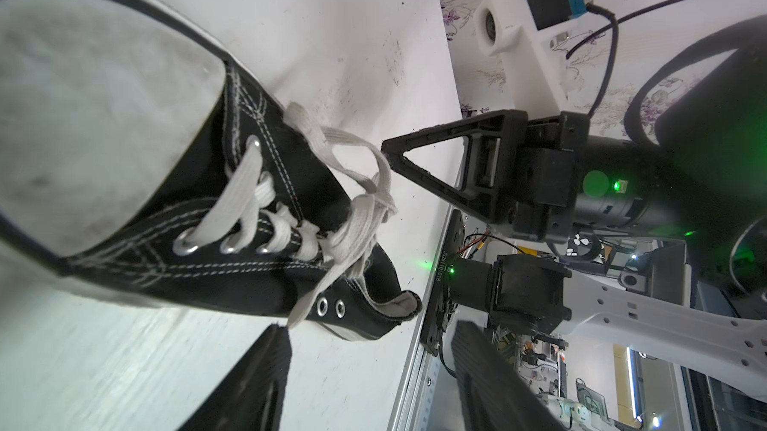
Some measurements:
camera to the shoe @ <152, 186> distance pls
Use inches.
3.0 in
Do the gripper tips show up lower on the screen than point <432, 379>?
no
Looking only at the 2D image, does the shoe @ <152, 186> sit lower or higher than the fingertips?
higher
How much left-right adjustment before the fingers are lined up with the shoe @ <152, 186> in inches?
left 2.3 in
